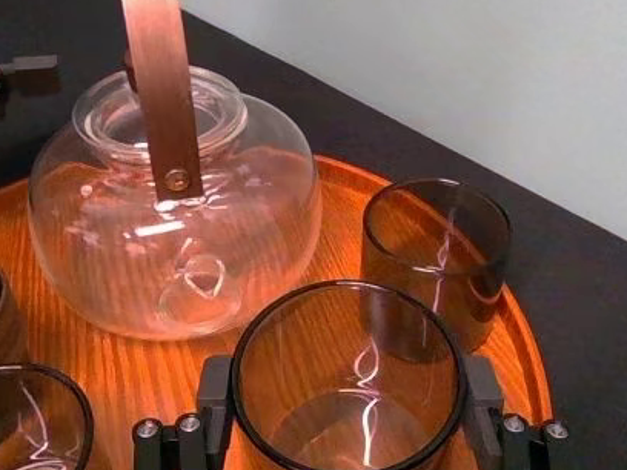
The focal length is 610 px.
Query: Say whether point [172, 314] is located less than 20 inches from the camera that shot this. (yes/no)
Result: Yes.
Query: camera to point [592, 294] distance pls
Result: Point [592, 294] is at a depth of 12.6 inches.
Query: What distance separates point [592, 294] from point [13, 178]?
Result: Point [13, 178] lies at a distance from point [592, 294] of about 14.5 inches.
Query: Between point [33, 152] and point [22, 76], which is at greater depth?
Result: Given point [33, 152] and point [22, 76], the farther one from the lens is point [33, 152].
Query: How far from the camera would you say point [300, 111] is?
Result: The range from the camera to point [300, 111] is 19.0 inches.
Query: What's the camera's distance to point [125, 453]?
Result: The distance from the camera to point [125, 453] is 9.9 inches.
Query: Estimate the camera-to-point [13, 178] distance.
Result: Measured from the camera, point [13, 178] is 16.1 inches away.
